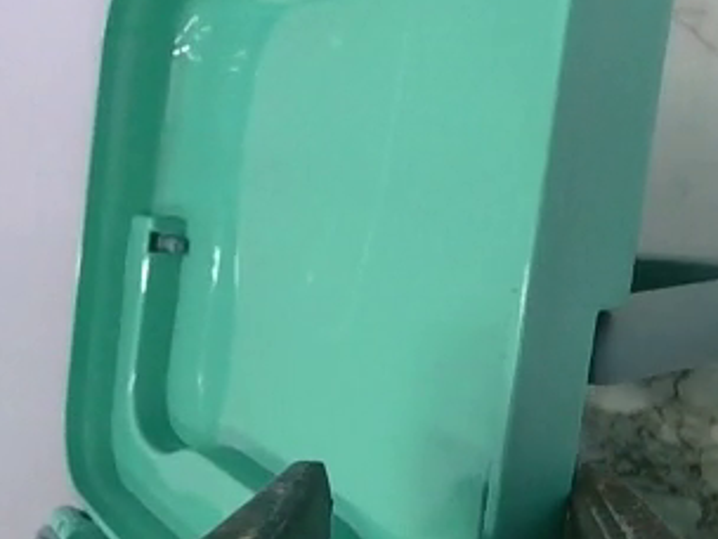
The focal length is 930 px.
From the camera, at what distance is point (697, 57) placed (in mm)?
237

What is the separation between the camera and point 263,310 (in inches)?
9.54

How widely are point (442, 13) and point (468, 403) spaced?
7.3cm

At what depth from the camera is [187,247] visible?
28.3cm

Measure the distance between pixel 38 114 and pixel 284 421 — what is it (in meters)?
0.407

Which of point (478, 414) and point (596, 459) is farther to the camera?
point (596, 459)

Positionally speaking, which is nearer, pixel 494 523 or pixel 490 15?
pixel 494 523

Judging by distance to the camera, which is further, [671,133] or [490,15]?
[671,133]

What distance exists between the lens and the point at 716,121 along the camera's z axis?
0.757ft

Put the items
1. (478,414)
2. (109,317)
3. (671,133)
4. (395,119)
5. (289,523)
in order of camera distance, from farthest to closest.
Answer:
(109,317)
(671,133)
(395,119)
(478,414)
(289,523)

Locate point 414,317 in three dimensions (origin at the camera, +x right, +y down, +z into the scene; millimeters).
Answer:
(11, 10, 182)

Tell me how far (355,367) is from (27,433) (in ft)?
1.505

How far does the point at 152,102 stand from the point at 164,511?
0.393ft

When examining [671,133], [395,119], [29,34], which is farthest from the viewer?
[29,34]

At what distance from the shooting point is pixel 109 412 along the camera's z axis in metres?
0.291

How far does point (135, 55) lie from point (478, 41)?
0.484 ft

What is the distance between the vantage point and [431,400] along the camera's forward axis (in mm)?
175

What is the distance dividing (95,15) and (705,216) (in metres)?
0.447

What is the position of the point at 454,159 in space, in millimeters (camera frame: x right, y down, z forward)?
(18, -20, 174)

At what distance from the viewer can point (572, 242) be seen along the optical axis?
121 mm

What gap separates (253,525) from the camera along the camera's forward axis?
0.111m

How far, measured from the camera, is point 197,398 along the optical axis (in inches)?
10.68

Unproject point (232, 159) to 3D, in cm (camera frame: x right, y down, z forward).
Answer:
(-3.4, -2.9, 26.4)
